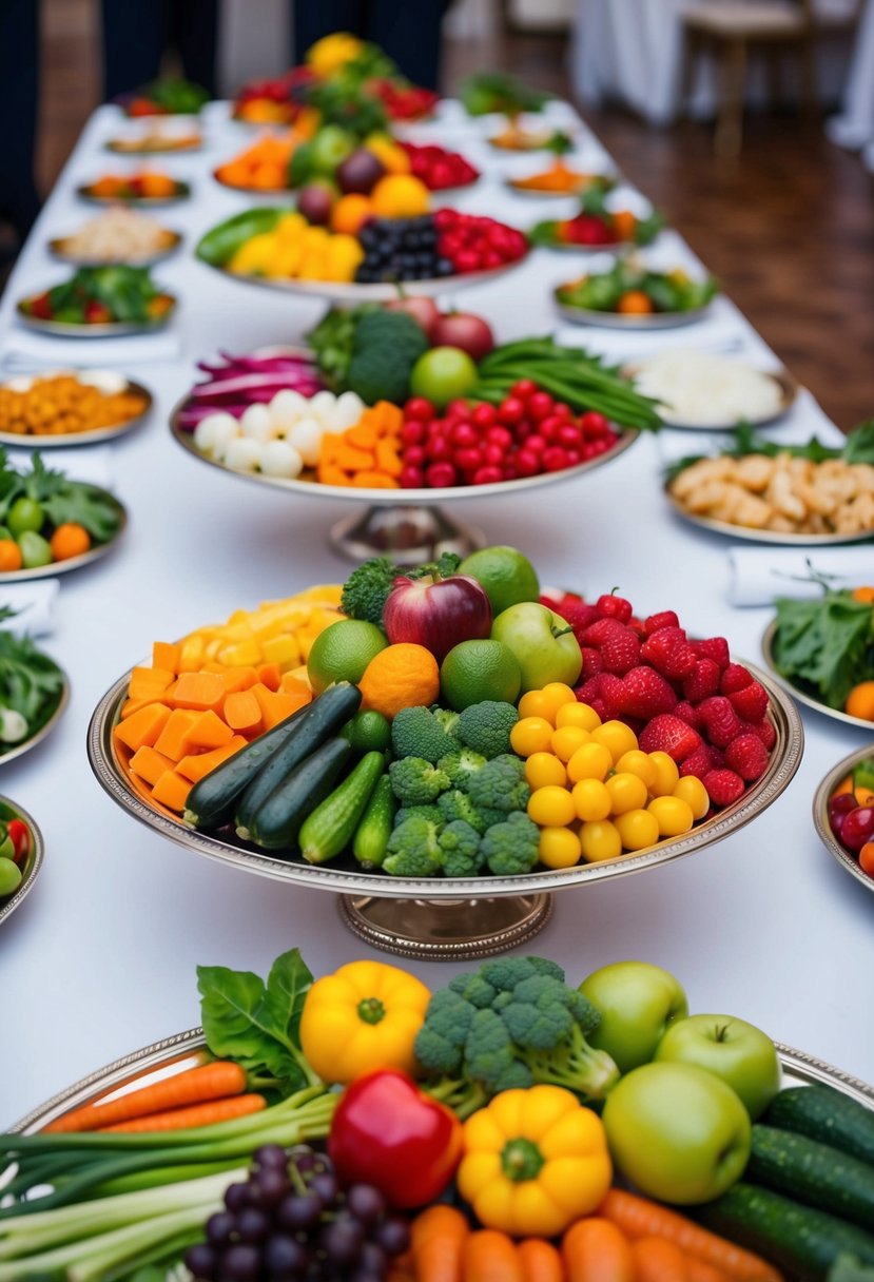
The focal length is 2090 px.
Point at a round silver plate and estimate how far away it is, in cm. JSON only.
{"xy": [441, 891], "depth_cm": 126.8}
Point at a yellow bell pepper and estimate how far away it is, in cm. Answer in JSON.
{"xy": [533, 1162], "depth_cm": 111.7}
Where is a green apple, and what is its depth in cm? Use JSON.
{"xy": [677, 1132], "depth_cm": 112.5}
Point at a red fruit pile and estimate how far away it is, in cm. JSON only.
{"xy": [498, 439], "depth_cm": 182.7}
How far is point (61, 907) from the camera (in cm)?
145.1
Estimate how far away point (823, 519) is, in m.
1.96
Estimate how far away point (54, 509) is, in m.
1.92
